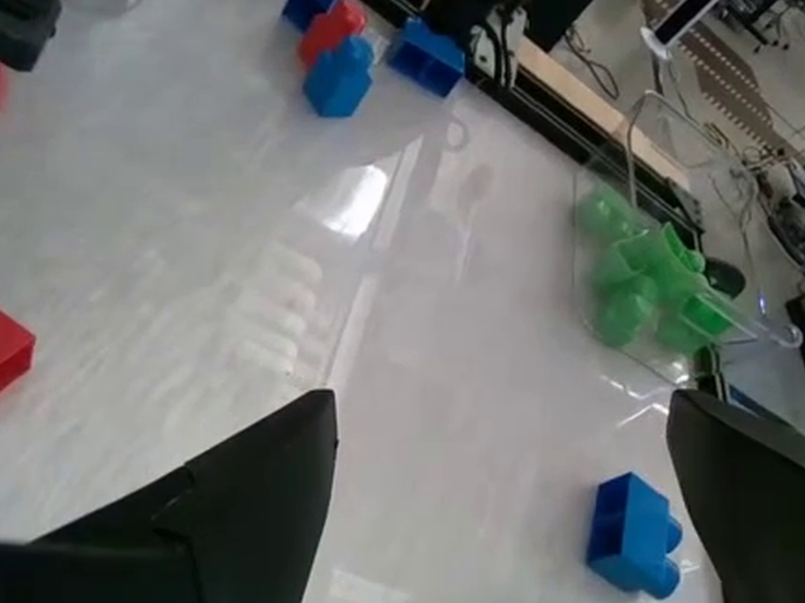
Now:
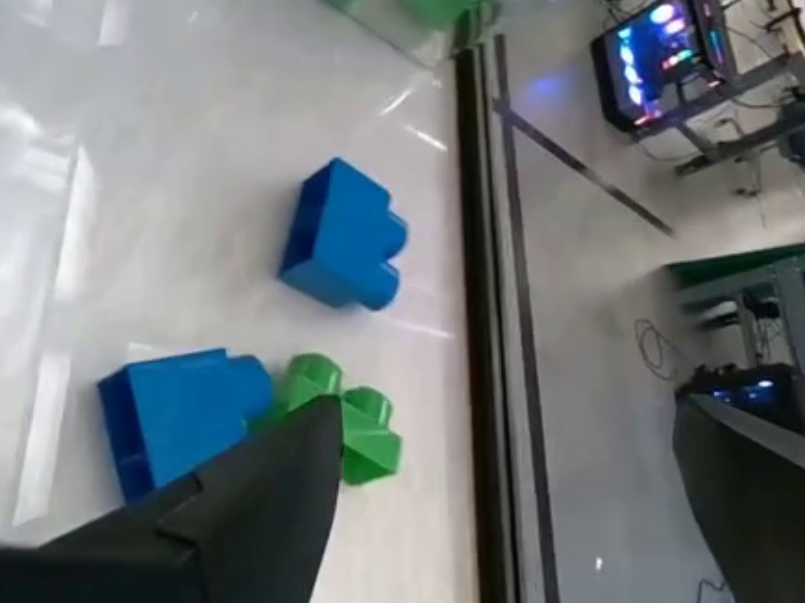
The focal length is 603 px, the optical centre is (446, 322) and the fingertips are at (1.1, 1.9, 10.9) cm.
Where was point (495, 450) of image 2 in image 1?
out of view
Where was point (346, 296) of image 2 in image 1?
[637, 584]
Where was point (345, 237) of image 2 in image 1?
[640, 537]
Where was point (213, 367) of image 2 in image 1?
out of view
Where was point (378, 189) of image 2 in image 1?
[660, 497]
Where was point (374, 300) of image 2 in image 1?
[662, 591]
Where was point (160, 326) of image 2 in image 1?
[517, 593]
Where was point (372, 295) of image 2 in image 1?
[662, 586]
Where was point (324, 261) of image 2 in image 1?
[628, 557]
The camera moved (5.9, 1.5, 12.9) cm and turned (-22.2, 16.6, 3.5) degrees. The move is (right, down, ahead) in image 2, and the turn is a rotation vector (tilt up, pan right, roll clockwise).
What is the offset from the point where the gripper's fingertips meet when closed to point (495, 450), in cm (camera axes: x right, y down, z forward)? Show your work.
Match in image 1: out of view, so can't triangulate
Estimated depth ≈ 36.5 cm
Right of the camera = (x − centre x) × depth ÷ focal length = (495 − 446) × 36.5 ÷ 603 = 3.0 cm
Down from the camera = (y − centre y) × depth ÷ focal length = (450 − 322) × 36.5 ÷ 603 = 7.7 cm
From the fingertips = (right, down, depth) − fingertips = (3.0, 7.7, 36.5) − (1.1, 1.9, 10.9) = (1.9, 5.8, 25.6) cm
Is that point where the fingertips would close? no
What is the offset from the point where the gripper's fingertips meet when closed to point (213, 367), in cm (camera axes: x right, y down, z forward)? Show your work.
Match in image 1: out of view, so can't triangulate
Estimated depth ≈ 23.0 cm
Right of the camera = (x − centre x) × depth ÷ focal length = (213 − 446) × 23.0 ÷ 603 = -8.9 cm
Down from the camera = (y − centre y) × depth ÷ focal length = (367 − 322) × 23.0 ÷ 603 = 1.7 cm
From the fingertips = (right, down, depth) − fingertips = (-8.9, 1.7, 23.0) − (1.1, 1.9, 10.9) = (-10.0, -0.2, 12.1) cm
Is that point where the fingertips would close? no
